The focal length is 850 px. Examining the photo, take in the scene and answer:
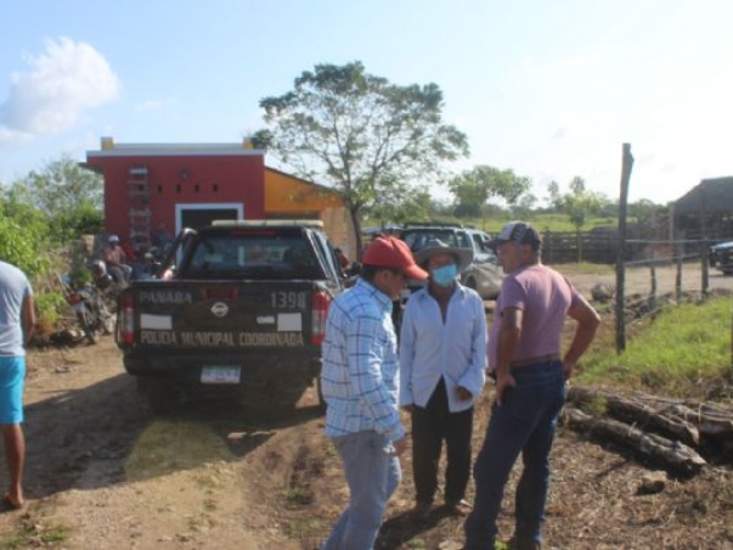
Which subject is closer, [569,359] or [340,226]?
[569,359]

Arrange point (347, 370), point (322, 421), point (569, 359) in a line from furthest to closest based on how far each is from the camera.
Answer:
point (322, 421), point (569, 359), point (347, 370)

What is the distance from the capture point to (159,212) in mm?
23635

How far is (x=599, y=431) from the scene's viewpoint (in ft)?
20.8

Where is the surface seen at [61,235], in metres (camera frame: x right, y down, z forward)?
(-8.99, -1.16, 25.32)

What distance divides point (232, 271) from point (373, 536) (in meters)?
5.47

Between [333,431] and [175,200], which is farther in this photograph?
[175,200]

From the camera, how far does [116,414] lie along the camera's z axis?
8.28 m

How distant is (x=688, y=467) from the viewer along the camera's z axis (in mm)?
5454

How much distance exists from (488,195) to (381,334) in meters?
73.6

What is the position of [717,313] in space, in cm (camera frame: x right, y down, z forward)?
(499, 54, 1208)

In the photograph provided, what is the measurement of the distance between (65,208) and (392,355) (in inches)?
1765

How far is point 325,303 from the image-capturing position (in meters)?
7.21

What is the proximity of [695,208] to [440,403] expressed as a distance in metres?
39.9

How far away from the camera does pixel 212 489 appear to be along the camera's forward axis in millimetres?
5895

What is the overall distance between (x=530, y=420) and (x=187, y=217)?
67.2ft

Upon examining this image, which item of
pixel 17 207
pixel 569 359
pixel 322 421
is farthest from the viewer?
pixel 17 207

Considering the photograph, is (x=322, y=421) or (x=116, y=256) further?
(x=116, y=256)

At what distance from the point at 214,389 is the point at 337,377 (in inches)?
179

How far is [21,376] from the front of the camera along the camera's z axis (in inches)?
222

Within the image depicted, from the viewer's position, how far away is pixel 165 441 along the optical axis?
7116 mm

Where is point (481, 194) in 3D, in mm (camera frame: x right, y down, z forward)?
(9947, -6964, 73484)

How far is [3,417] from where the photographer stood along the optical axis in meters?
5.45
